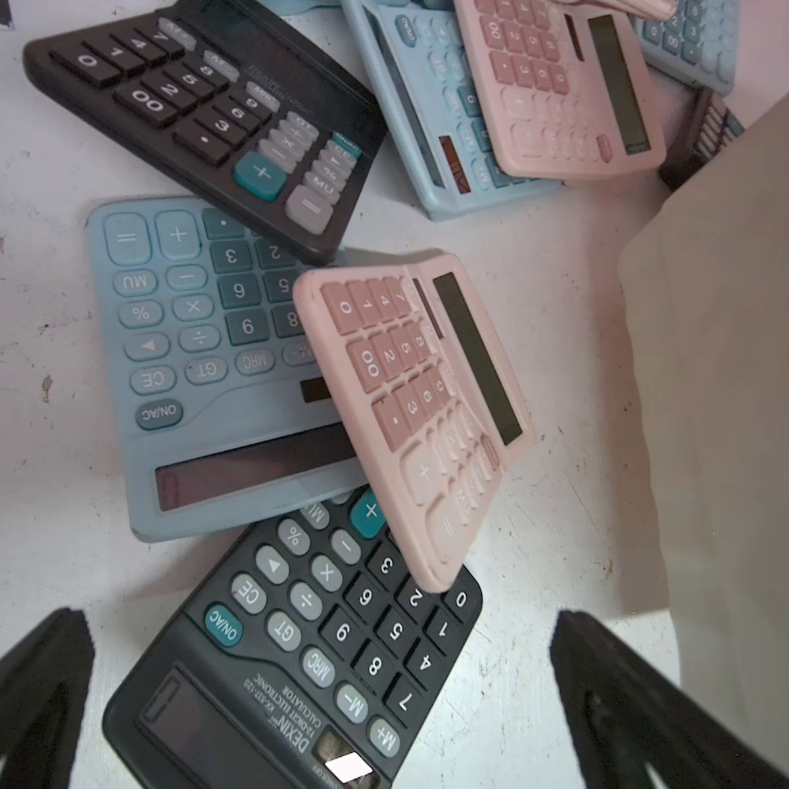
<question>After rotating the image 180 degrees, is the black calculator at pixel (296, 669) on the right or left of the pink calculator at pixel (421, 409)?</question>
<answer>right</answer>
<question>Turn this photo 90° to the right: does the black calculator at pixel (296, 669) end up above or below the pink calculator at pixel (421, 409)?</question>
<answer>above</answer>
